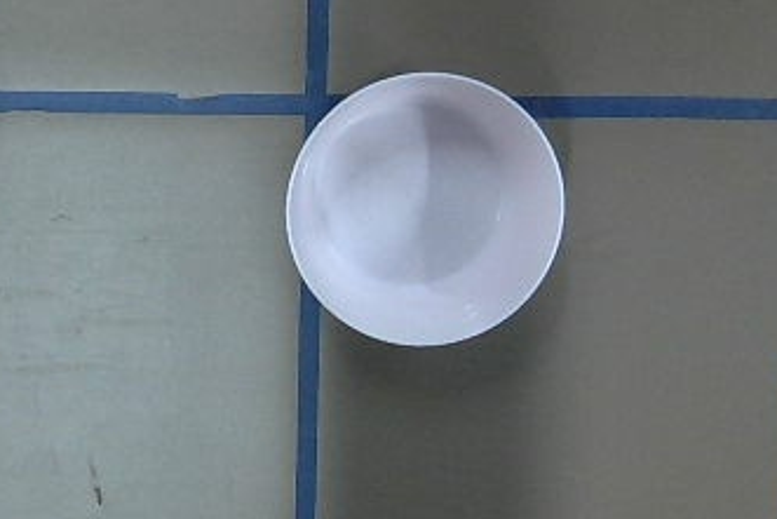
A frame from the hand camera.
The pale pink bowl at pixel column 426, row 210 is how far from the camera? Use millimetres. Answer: Depth: 503mm.
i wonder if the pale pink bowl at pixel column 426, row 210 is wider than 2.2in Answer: Yes.
